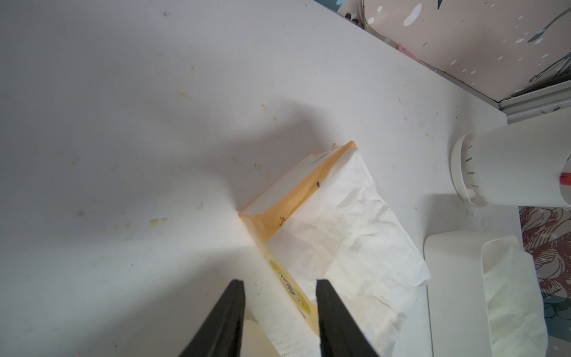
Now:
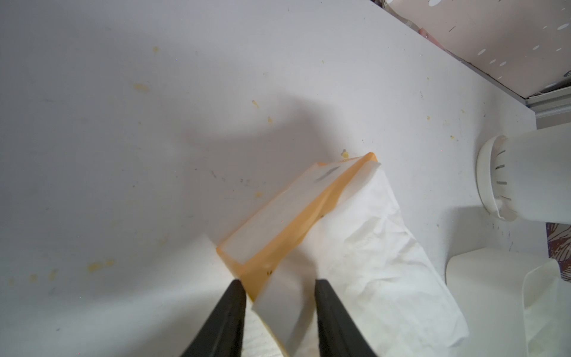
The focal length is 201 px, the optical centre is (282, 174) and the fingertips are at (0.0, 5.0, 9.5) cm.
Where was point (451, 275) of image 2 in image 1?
[429, 250]
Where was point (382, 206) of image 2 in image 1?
[361, 179]
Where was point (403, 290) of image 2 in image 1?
[381, 243]
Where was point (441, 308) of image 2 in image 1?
[409, 257]
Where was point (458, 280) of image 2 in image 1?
[433, 255]
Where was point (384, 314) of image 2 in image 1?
[368, 261]
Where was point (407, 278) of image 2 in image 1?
[383, 234]
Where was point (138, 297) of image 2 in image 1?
[183, 247]
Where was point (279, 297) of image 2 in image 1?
[289, 243]
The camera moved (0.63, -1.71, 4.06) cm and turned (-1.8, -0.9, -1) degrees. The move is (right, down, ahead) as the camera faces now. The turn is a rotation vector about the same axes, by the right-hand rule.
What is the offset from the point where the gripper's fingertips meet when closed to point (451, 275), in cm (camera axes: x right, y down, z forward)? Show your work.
Same point in image 1: (429, 250)
Lens distortion: small
Corrected for the turn = (429, 250) rotated by (1.8, 0.9, 1) degrees = (431, 246)
Shift in y = 246 - 275 = -29 px
Pixels from centre = 246 - 174 = 72 px
Depth = (focal length * move down - pixels from centre * move ahead) / shift = (201 * (-1.71) - 72 * 4.06) / (-29) = (-343.71 - 292.32) / (-29) = -636.03 / (-29) = 21.9 cm
Right of the camera ≈ 18.6 cm
Down from the camera ≈ 10.3 cm
Offset = (right, down, depth) - fingertips = (18.6, 10.3, 21.9) - (0.0, 5.0, 9.5) = (18.6, 5.3, 12.4) cm
Would the fingertips close on that exact spot? no
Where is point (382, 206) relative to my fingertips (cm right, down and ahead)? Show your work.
Same point in image 1: (361, 179)
Lens distortion: small
Corrected for the turn = (361, 179) rotated by (1.8, 0.9, 1) degrees = (365, 174)
Shift in y = 174 - 206 = -32 px
Pixels from centre = 174 - 174 = 0 px
Depth = (focal length * move down - pixels from centre * move ahead) / shift = (201 * (-1.71) - 0 * 4.06) / (-32) = (-343.71 - 0) / (-32) = -343.71 / (-32) = 10.7 cm
Right of the camera = (x - centre x) * depth / focal length = (382 - 282) * 10.7 / 201 = 5.3 cm
Down from the camera = (y - centre y) * depth / focal length = (206 - 174) * 10.7 / 201 = 1.7 cm
Offset = (right, down, depth) - fingertips = (5.3, 1.7, 10.7) - (0.0, 5.0, 9.5) = (5.3, -3.3, 1.2) cm
Would the fingertips close on that exact spot? no
